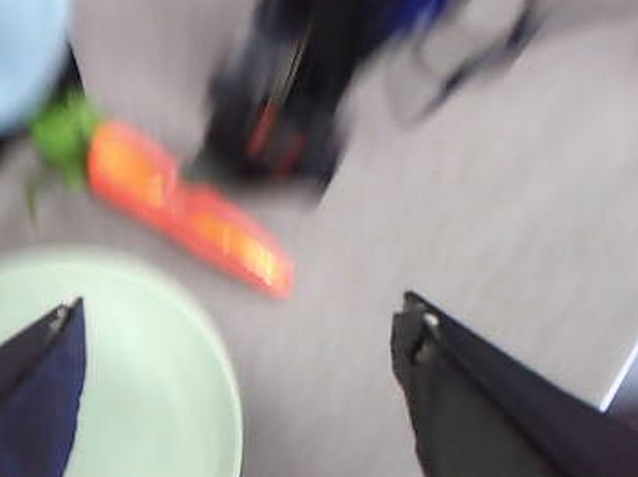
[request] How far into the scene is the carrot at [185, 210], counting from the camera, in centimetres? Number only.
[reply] 47.5
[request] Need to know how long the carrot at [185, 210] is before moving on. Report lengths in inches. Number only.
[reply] 5.7
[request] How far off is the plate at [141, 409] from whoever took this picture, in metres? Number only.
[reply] 0.425
